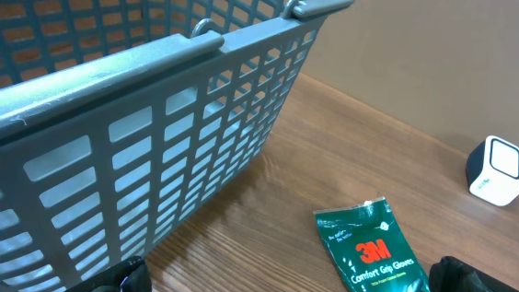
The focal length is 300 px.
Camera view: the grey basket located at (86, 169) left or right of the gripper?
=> left
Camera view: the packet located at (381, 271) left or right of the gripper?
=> right
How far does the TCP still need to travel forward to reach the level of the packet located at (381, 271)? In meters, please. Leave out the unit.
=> 0.234
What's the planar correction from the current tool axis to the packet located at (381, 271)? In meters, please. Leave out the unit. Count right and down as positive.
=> 0.120, 0.236
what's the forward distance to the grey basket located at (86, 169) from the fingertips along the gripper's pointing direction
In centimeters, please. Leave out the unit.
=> 6.4
